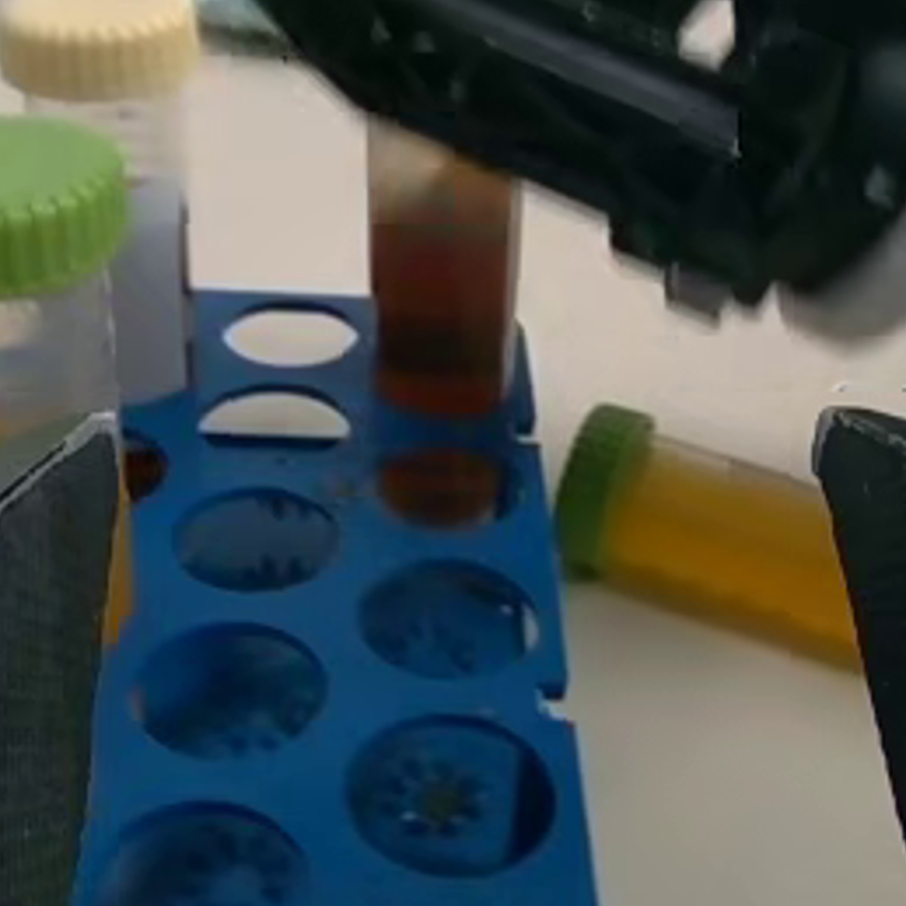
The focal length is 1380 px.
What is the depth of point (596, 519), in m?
0.281
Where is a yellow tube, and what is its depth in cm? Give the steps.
Position in the image: (729, 550)
Edge pixels: (695, 616), (747, 464)
Size in pixels = √((747 - 695)² + (616 - 464)²) = 161 px
True size ≈ 3.3 cm
Depth = focal length · true size / size in pixels = 1380 · 3.3 / 161 = 28.3 cm
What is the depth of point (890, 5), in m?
0.198
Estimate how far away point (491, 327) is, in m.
0.250
